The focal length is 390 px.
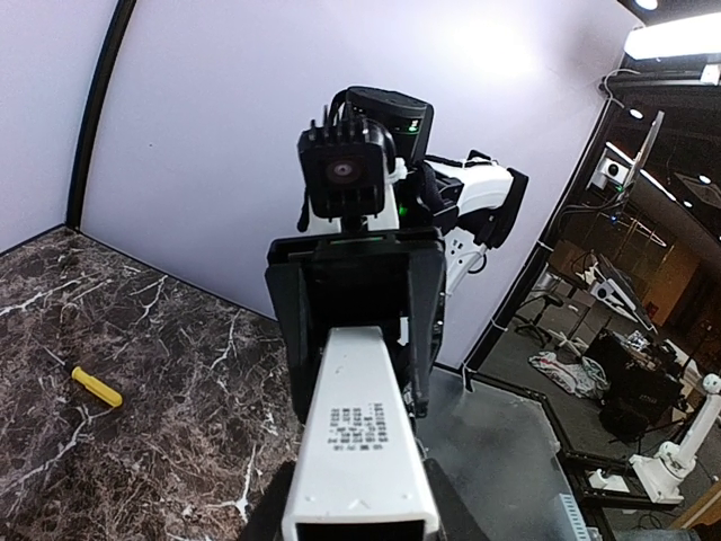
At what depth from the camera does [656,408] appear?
9.147 feet

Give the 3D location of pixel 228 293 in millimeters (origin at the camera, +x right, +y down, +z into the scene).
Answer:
(-273, 48, 827)

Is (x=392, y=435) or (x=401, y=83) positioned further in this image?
(x=401, y=83)

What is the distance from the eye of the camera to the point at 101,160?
28.80 inches

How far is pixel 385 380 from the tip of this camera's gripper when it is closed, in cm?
3.7

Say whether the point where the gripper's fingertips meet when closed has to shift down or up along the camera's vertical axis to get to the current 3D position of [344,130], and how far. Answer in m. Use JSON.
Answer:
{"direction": "up", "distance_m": 0.113}

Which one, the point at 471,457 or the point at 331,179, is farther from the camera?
the point at 471,457

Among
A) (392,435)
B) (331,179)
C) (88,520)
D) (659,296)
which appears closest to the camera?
(392,435)

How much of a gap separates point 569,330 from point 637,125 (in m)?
3.98

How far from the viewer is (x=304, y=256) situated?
0.21 metres

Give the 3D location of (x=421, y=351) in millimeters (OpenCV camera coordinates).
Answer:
(32, 36, 171)

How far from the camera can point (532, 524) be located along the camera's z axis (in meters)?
0.50

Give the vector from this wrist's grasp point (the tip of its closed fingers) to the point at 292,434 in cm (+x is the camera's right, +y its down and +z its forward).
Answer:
(-8.8, 18.2, 43.2)

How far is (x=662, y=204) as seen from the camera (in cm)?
376.0

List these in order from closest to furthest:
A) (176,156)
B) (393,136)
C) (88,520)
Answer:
(393,136), (88,520), (176,156)

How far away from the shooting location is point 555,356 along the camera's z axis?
340.8 cm

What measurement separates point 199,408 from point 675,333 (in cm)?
530.6

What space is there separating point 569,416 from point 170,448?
10.005 ft

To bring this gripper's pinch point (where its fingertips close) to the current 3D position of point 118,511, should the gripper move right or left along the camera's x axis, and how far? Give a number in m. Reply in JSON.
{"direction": "left", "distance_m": 0.250}

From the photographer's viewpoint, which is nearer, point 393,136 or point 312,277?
point 312,277

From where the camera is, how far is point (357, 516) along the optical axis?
0.198 ft

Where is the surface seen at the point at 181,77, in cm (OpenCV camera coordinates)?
(-34.2, -39.3, 66.2)

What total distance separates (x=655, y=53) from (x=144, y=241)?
3.459ft

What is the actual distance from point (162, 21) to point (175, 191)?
0.37 metres

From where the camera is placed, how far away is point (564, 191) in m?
0.70

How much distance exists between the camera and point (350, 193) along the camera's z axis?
19.0 centimetres

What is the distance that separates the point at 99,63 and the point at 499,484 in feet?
3.77
